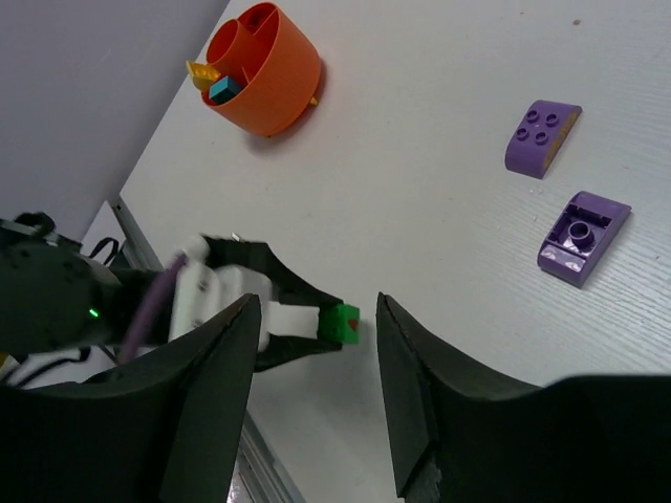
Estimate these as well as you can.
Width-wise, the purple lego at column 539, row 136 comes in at 0.03 m.
